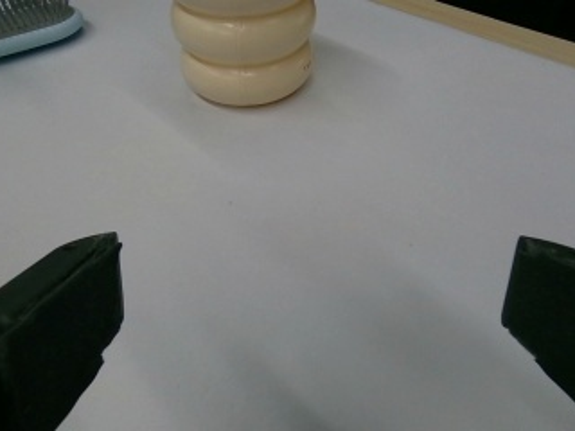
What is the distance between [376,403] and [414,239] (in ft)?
0.291

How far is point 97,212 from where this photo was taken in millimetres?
226

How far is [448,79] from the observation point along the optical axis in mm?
314

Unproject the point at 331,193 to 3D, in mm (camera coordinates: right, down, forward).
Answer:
(26, -13, 235)

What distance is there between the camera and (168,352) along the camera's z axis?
17.3 cm

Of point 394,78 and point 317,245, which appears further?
point 394,78

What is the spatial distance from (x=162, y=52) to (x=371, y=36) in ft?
0.626

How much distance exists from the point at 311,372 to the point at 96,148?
0.206 meters

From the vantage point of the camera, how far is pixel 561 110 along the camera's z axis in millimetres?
287

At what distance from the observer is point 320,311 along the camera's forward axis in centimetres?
18.6

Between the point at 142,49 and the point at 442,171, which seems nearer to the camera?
the point at 442,171

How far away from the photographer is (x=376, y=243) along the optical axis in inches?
8.33

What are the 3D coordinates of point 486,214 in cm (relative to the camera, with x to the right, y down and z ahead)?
(11.2, 0.0, 22.4)

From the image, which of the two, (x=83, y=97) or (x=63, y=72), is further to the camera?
(x=63, y=72)

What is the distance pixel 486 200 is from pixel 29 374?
236 millimetres

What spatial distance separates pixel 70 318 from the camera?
0.210ft

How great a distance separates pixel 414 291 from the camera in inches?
7.58
